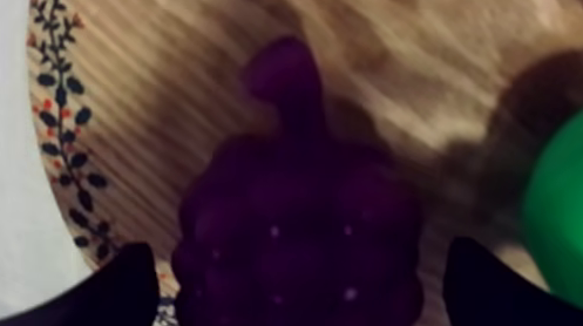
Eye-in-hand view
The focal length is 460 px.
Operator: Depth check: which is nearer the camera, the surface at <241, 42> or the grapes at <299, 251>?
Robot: the grapes at <299, 251>
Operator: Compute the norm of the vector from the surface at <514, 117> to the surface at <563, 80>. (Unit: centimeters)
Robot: 1.9 centimeters
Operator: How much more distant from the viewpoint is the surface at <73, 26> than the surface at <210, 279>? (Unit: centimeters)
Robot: 2.8 centimeters
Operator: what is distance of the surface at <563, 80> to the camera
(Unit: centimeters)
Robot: 11.1 centimeters
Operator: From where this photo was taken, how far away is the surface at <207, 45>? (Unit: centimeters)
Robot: 12.5 centimeters
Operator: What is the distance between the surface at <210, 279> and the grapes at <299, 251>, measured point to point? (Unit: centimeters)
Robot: 2.3 centimeters
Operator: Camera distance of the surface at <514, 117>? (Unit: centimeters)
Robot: 11.8 centimeters
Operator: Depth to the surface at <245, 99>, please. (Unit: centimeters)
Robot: 12.9 centimeters
